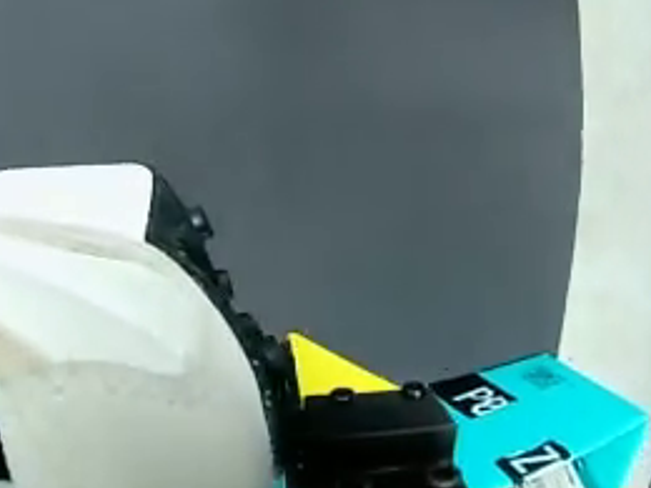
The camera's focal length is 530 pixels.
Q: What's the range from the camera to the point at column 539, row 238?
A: about 483 millimetres
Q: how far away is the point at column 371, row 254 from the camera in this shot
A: about 419 millimetres
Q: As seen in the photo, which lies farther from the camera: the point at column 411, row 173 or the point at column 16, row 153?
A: the point at column 411, row 173
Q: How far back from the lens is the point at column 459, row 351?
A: about 480 millimetres
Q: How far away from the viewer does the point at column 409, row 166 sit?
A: about 412 millimetres
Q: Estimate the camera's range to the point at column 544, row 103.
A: about 448 millimetres
